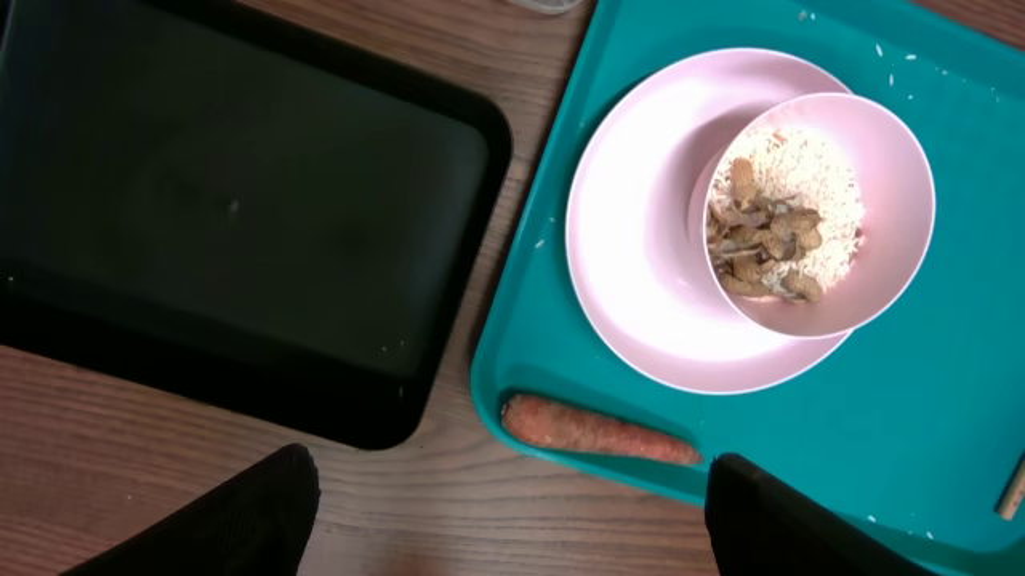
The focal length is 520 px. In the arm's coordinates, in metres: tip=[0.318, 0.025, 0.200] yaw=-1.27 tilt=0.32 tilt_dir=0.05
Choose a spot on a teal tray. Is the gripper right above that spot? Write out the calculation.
Teal tray: pixel (888, 432)
Going straight down, the gripper lands at: (482, 298)
Error right in the picture ≈ 0.262 m
Error up in the picture ≈ -0.088 m
Picture right, in the arm's axes = (cos(yaw), sin(yaw)) = (cos(-1.27), sin(-1.27)) = (0.296, -0.955)
Picture up, in the arm's axes = (-sin(yaw), cos(yaw)) = (0.955, 0.296)
Move = error right * picture right + error up * picture up = 0.262 * (0.296, -0.955) + (-0.088) * (0.955, 0.296) = (-0.006, -0.276) m
Goal = tip + move = (0.318, 0.025) + (-0.006, -0.276) = (0.312, -0.251) m
Length of the move = sqrt((-0.006)^2 + (-0.276)^2) = 0.276 m
Lined up (within 0.02 m)? 0.276 >= 0.02, so no
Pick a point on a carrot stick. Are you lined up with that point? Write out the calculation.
Carrot stick: pixel (556, 426)
Going straight down, the gripper lands at: (482, 298)
Error right in the picture ≈ 0.041 m
Error up in the picture ≈ -0.067 m
Picture right, in the arm's axes = (cos(yaw), sin(yaw)) = (cos(-1.27), sin(-1.27)) = (0.296, -0.955)
Picture up, in the arm's axes = (-sin(yaw), cos(yaw)) = (0.955, 0.296)
Move = error right * picture right + error up * picture up = 0.041 * (0.296, -0.955) + (-0.067) * (0.955, 0.296) = (-0.052, -0.059) m
Goal = tip + move = (0.318, 0.025) + (-0.052, -0.059) = (0.266, -0.034) m
Length of the move = sqrt((-0.052)^2 + (-0.059)^2) = 0.079 m
Lined up (within 0.02 m)? 0.079 >= 0.02, so no
